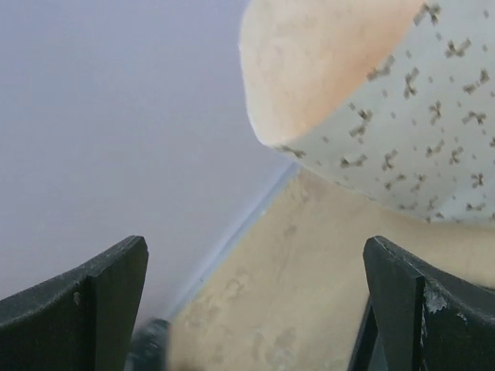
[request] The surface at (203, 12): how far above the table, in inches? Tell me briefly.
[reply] It's 11.1 in up.
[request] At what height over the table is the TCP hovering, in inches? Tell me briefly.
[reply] The tips are 15.2 in up.
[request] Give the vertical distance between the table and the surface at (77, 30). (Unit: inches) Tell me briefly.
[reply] It's 14.8 in up.
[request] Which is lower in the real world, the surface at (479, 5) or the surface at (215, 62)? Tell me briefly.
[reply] The surface at (215, 62) is lower.
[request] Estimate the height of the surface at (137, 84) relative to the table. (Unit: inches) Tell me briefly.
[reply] It's 11.4 in up.
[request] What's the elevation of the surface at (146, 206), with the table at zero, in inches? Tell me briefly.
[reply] It's 6.6 in up.
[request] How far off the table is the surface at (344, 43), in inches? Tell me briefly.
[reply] Its height is 10.7 in.
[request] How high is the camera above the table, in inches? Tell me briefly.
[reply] The camera is at 19.7 in.
